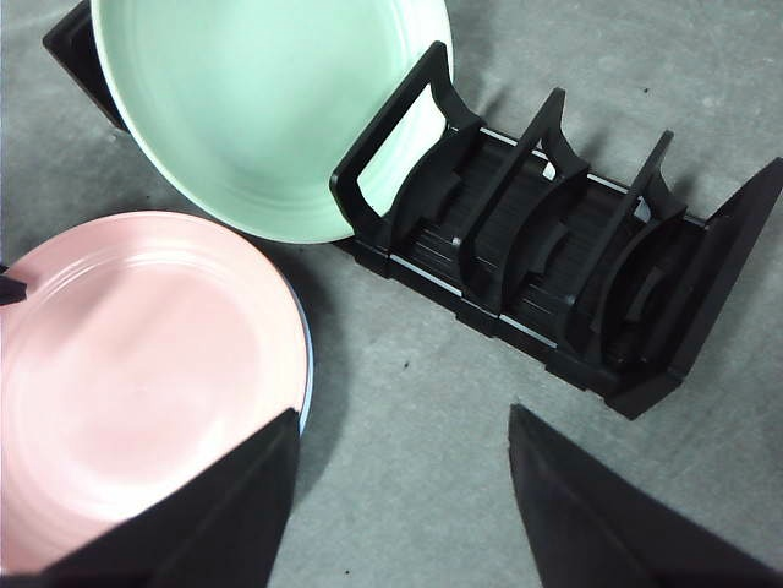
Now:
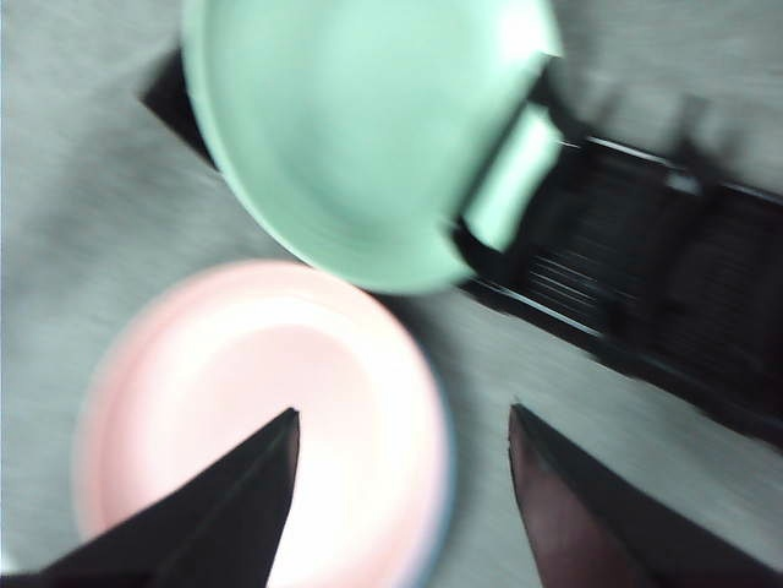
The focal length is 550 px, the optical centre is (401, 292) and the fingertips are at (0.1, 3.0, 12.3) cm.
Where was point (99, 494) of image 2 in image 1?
out of view
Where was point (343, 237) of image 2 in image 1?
[242, 191]
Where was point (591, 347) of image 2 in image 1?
[455, 307]
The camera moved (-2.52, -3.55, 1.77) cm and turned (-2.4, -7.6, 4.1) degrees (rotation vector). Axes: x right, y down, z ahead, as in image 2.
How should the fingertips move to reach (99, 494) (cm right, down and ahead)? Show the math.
Same point in image 1: out of view, so can't triangulate
Depth: about 30.6 cm
Right of the camera: about -16.6 cm
Down from the camera: about 11.2 cm
Offset = (right, down, depth) - fingertips = (-16.6, 11.2, 30.6) - (0.1, 3.0, 12.3) = (-16.7, 8.2, 18.3) cm
Between the fingers? no
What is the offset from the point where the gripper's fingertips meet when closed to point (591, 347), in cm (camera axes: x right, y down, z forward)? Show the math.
Same point in image 1: (455, 307)
Lens distortion: small
With the camera's turn undone = (455, 307) rotated by (2.4, 7.6, -4.1) degrees = (530, 277)
Disparity in y = 277 - 347 = -70 px
Pixels from centre = 277 - 292 = -15 px
Depth = (focal length * move down - pixels from centre * move ahead) / disparity = (550 * (-3.55) - (-15) * 1.77) / (-70) = (-1952.5 - (-26.55)) / (-70) = -1925.95 / (-70) = 27.5 cm
Right of the camera = (x - centre x) * depth / focal length = (591 - 401) * 27.5 / 550 = 9.5 cm
Down from the camera = (y - centre y) * depth / focal length = (347 - 292) * 27.5 / 550 = 2.8 cm
Offset = (right, down, depth) - fingertips = (9.5, 2.8, 27.5) - (0.1, 3.0, 12.3) = (9.4, -0.2, 15.2) cm
Between the fingers? no
